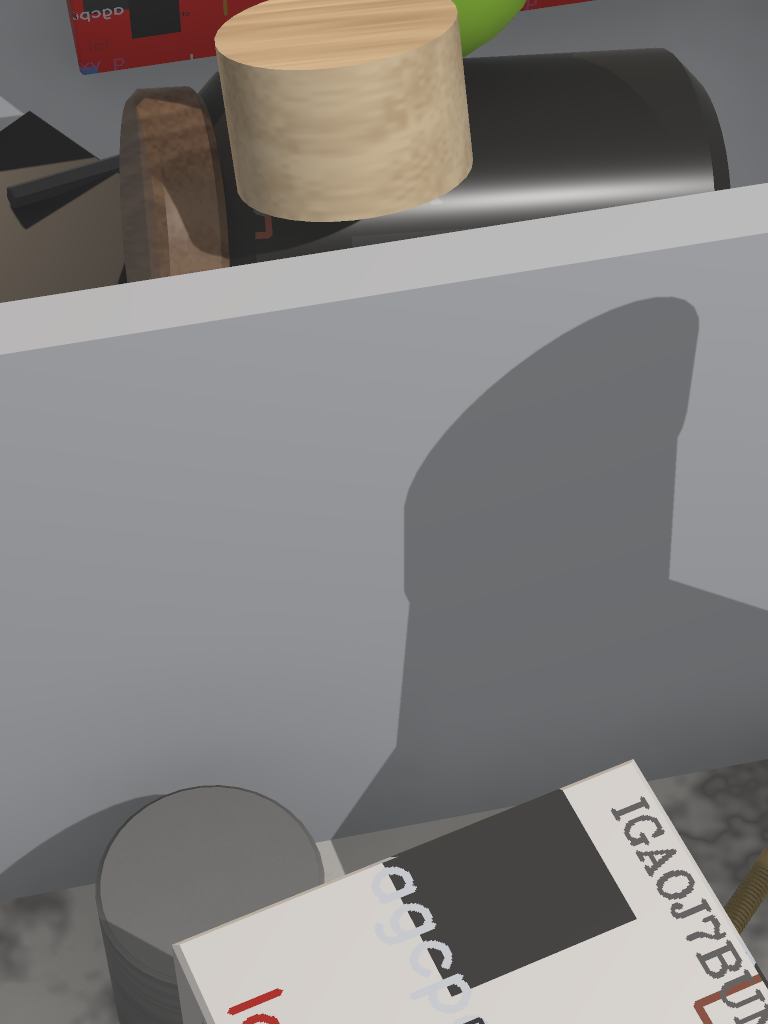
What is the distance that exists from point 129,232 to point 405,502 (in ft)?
0.506

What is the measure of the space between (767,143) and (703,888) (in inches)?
14.69

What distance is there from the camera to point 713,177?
55.9cm

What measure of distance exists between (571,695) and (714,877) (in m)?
0.055

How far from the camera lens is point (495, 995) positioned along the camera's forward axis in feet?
1.040

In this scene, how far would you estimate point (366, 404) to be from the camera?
431 millimetres

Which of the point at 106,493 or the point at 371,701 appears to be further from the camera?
the point at 371,701

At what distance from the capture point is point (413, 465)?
1.467 ft

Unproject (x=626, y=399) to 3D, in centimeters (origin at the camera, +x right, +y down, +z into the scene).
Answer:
(4.2, -2.0, 44.5)

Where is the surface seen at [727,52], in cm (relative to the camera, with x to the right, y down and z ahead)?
(9.2, -12.3, 68.6)

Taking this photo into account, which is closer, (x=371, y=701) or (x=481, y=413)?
(x=481, y=413)

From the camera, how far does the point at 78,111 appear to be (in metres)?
0.673

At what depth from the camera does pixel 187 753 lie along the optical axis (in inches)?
19.90

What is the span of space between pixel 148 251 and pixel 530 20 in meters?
0.184

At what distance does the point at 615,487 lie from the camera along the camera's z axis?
0.465 metres

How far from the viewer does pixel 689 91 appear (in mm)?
564

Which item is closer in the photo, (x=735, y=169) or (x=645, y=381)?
(x=645, y=381)
